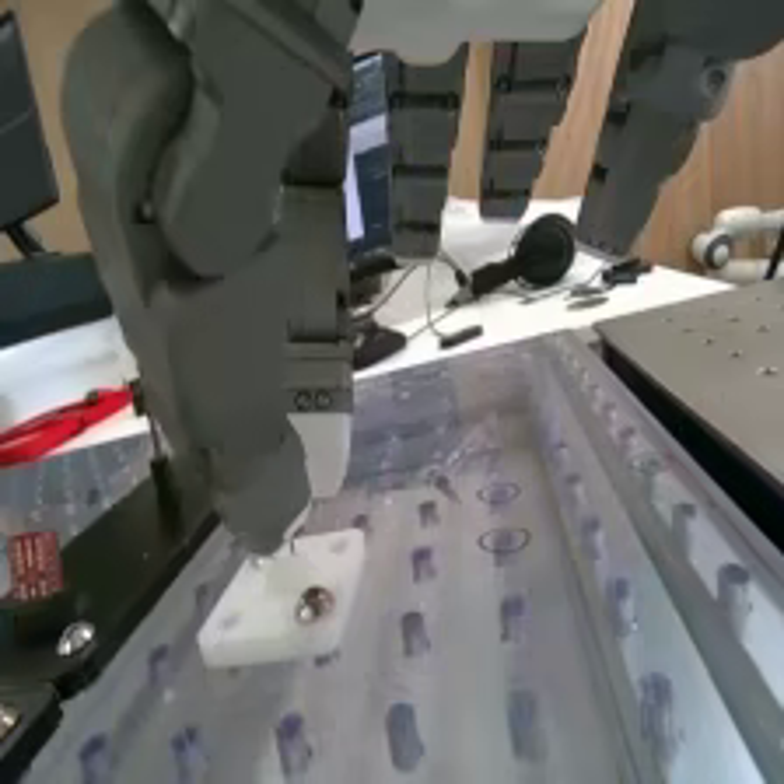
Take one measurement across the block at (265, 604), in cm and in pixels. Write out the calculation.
Actual size ≈ 4.3 cm
Edges: (210, 613), (359, 589)
Size in pixels = √((359 - 210)² + (613 - 589)²) = 151 px
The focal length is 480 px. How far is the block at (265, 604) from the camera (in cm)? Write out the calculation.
Depth = focal length · actual size / size in pixels = 480 · 4.3 / 151 = 13.7 cm
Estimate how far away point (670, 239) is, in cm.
229.0
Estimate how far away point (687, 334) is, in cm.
26.4
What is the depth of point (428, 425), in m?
0.25
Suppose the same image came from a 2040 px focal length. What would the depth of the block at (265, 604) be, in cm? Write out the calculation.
Depth = focal length · actual size / size in pixels = 2040 · 4.3 / 151 = 58.1 cm
